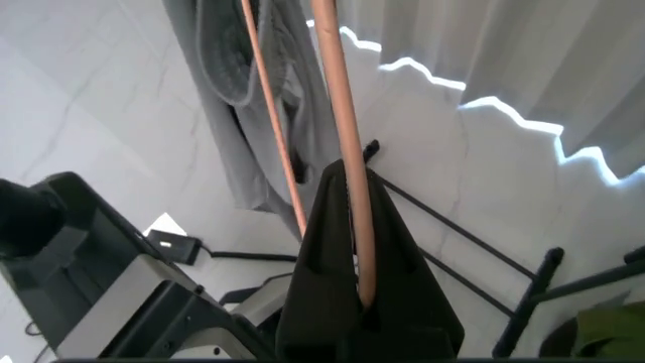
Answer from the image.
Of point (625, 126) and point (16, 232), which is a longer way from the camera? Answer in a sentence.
Of point (625, 126) and point (16, 232), the camera is farther from point (625, 126).
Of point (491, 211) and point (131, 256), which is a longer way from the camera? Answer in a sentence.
Of point (491, 211) and point (131, 256), the camera is farther from point (491, 211).
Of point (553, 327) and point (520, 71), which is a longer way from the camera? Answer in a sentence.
Of point (553, 327) and point (520, 71), the camera is farther from point (520, 71).
